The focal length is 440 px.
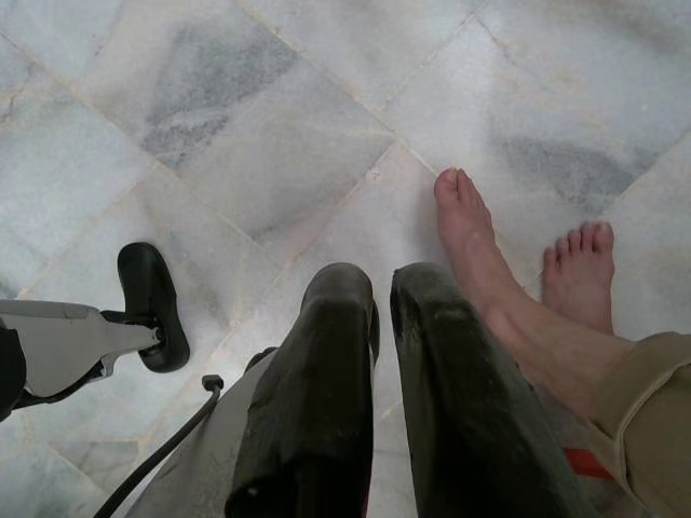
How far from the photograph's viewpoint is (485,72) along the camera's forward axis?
636 mm

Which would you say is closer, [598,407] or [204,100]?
[598,407]

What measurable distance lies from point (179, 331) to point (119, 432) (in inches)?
7.87

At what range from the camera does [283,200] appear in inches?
25.98

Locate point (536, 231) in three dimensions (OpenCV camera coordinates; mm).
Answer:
(283, -20, 651)

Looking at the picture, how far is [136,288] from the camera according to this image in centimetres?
63.1

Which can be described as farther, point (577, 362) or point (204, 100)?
point (204, 100)

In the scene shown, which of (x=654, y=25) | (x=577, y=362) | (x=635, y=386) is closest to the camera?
(x=635, y=386)

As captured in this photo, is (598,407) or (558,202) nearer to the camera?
(598,407)

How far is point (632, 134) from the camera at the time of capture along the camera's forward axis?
63.3 centimetres

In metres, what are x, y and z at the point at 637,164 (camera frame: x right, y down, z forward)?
(0.424, -0.117, 0.636)

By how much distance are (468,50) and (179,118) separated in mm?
441

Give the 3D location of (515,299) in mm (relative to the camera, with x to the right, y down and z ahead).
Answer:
(178, 57, 458)

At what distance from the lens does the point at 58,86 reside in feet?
2.188

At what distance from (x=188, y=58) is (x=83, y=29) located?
16.6cm

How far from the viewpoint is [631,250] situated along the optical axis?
645 mm

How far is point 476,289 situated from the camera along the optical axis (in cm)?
49.0

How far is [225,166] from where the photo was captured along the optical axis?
662 mm

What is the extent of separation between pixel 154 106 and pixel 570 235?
0.653 metres

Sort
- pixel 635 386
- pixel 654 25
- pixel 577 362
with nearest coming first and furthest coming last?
pixel 635 386, pixel 577 362, pixel 654 25

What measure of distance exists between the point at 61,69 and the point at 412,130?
54.4 cm

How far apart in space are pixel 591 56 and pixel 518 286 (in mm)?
386

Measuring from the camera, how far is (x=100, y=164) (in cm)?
67.0
